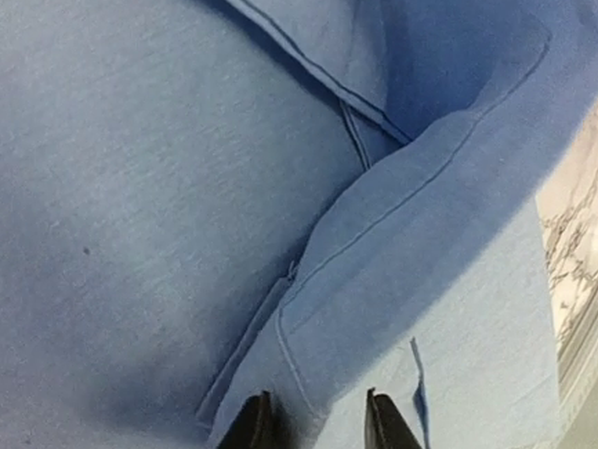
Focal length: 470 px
Prompt: In end-effector terms, how much left/right and up/down until the tool tip points at the light blue cloth at 118,129? A rough figure will do. Tell me briefly.
Response: 2 inches left and 2 inches up in the gripper's frame.

